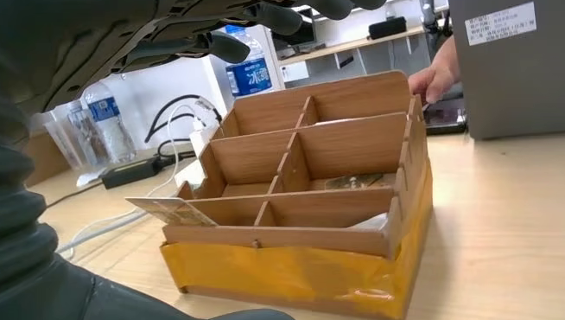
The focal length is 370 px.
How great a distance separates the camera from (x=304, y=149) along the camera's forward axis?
1.119 feet

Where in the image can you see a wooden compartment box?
[304,193]

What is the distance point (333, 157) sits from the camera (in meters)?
0.34

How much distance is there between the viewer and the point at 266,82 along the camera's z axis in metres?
0.57

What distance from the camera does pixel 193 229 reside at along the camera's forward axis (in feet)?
0.95

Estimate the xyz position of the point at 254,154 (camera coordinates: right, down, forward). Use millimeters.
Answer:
(-27, -5, 359)

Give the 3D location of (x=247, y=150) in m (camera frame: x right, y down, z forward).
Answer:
(-0.033, -0.009, 0.360)

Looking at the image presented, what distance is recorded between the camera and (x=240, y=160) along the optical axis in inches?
14.50

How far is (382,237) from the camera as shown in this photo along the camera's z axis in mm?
213

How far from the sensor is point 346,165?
334 mm

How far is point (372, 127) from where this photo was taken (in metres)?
0.31
